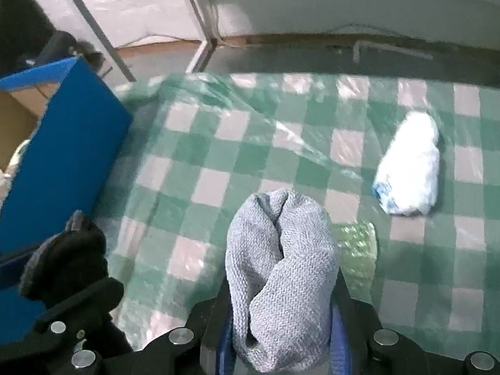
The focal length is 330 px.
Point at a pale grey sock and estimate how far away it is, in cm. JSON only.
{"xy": [280, 241], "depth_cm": 10.6}
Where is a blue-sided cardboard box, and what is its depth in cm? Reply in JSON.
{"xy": [77, 122], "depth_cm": 26.6}
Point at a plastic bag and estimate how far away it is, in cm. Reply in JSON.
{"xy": [406, 174], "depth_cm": 23.7}
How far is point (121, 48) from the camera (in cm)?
101.1
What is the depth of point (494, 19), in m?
0.611
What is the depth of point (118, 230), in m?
0.272
